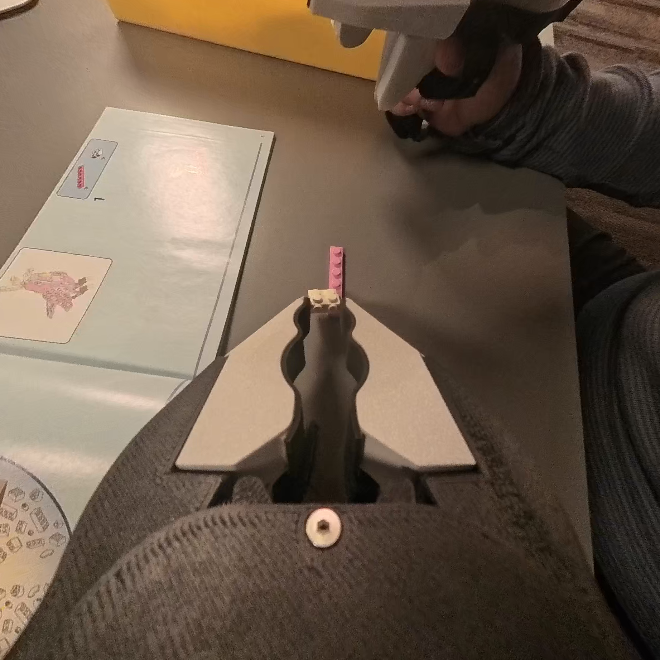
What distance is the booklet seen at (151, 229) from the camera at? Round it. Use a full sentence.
Relative to the camera, the booklet seen at (151, 229) sits at a depth of 18 cm.
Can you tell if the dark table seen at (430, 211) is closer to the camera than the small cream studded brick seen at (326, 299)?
no
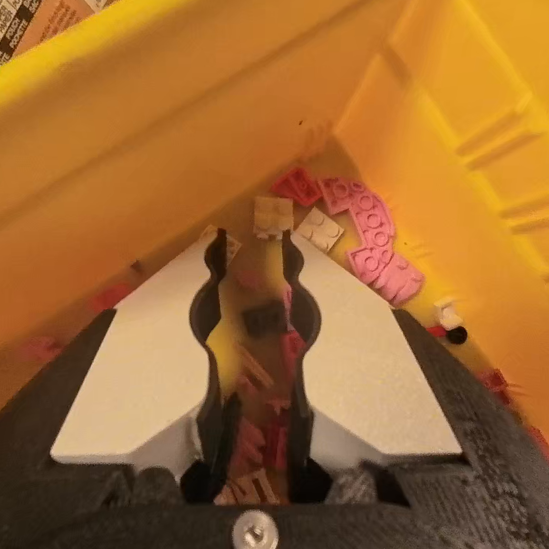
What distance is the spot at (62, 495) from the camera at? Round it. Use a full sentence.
Relative to the camera, the spot at (62, 495) sits at a depth of 6 cm.
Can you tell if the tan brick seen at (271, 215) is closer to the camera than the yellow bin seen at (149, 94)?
no
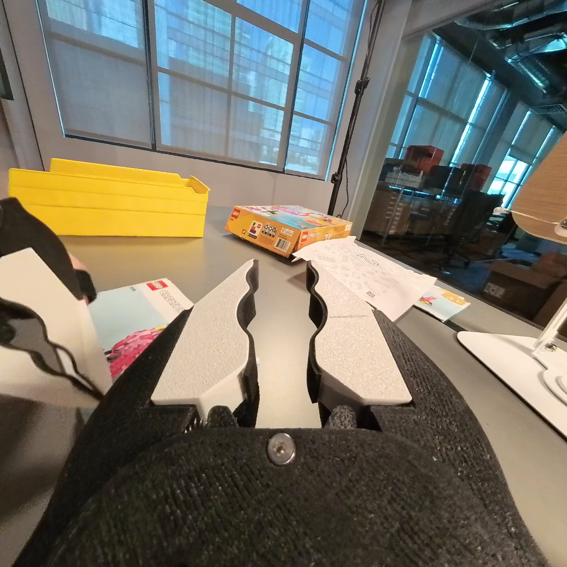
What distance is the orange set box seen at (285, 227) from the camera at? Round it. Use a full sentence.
Relative to the camera, the orange set box seen at (285, 227) sits at a depth of 47 cm.
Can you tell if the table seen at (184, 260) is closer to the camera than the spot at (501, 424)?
no
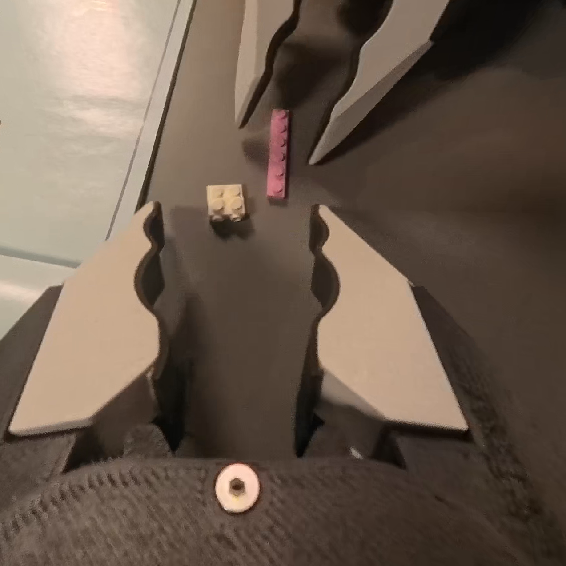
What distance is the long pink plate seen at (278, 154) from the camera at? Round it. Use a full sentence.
Relative to the camera, the long pink plate seen at (278, 154) sits at a depth of 16 cm.
